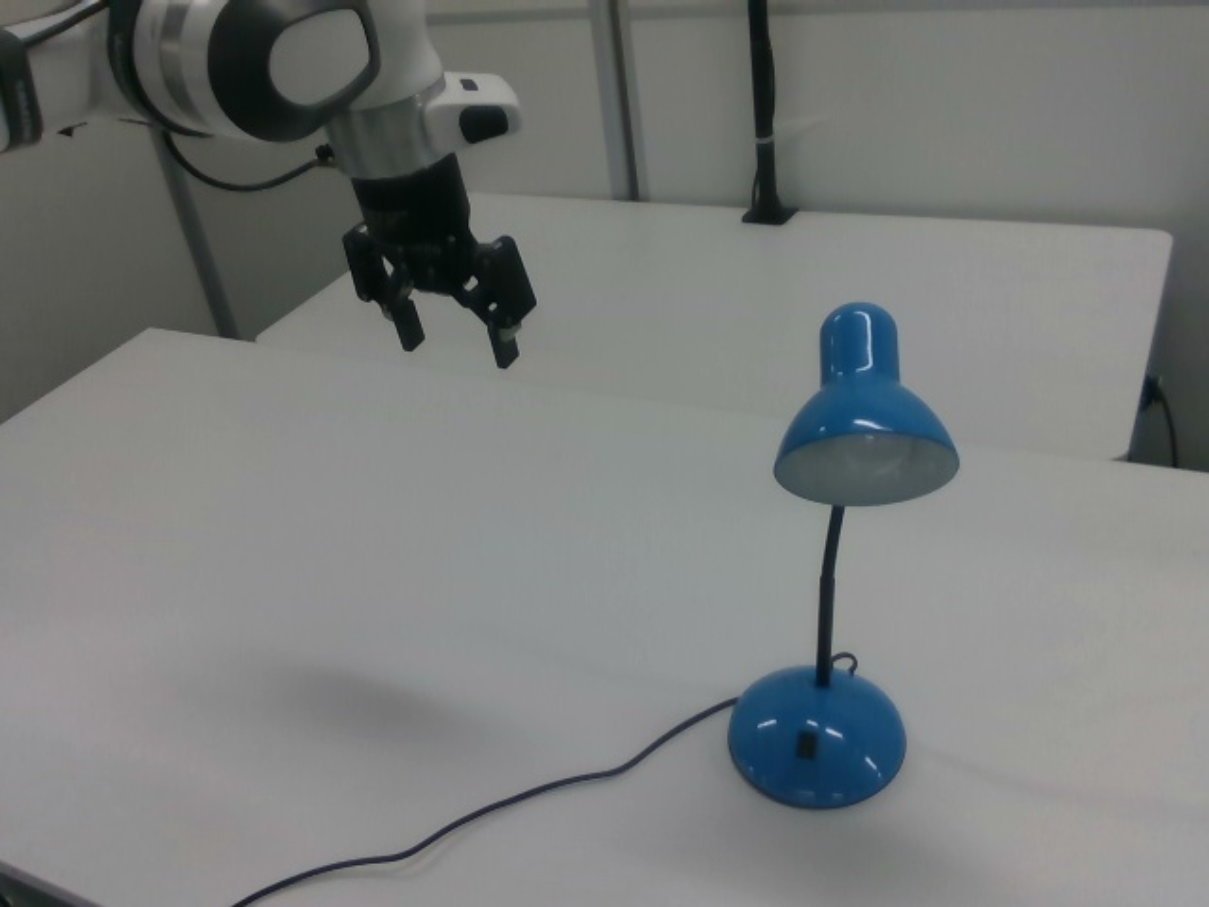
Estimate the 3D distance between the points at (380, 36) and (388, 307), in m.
0.232
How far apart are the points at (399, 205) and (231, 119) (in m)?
0.147
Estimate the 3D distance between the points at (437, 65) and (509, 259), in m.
0.139
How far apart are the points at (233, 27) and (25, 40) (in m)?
0.126
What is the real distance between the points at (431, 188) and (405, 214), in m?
0.026
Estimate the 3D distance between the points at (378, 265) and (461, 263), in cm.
10.0
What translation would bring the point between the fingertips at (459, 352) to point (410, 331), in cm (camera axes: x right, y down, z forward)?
-4.0, -1.7, 1.1
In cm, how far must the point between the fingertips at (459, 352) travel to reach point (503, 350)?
5.2
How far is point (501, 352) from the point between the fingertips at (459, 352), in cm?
5.3
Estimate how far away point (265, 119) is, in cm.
65.7
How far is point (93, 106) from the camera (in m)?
0.694
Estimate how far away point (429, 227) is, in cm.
79.4
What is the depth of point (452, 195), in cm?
79.6
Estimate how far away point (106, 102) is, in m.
0.701
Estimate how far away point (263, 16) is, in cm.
63.5
